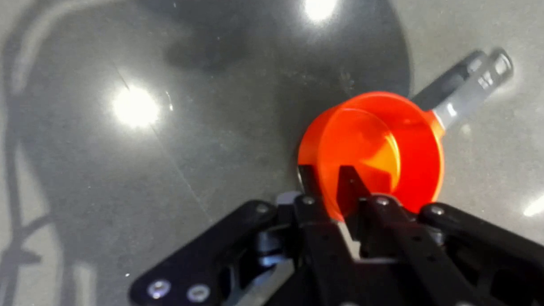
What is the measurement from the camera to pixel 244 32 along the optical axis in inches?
8.10

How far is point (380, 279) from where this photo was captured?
89mm

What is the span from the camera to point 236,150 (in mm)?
203

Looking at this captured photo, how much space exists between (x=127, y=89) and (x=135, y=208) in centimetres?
7.2

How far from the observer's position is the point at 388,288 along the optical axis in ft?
0.281

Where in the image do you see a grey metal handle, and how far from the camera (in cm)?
(472, 89), 22.0 cm

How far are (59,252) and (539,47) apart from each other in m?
0.334

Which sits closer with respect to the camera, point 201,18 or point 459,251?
point 459,251

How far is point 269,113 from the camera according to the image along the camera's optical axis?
20.6 cm

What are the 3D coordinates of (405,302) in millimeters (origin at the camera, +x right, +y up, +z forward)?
(33, -37, 82)

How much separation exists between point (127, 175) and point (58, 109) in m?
0.056

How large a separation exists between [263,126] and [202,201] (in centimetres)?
6.0

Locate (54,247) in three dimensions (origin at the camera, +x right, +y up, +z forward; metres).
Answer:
(-0.126, -0.055, 0.189)

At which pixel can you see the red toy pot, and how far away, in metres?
[376, 127], 0.203 metres

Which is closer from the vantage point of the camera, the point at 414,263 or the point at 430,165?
the point at 414,263

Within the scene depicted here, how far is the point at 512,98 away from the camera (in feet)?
0.729

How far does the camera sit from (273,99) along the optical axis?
20.6 centimetres

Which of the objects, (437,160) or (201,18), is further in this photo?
(201,18)

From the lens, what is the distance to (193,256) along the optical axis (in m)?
0.094
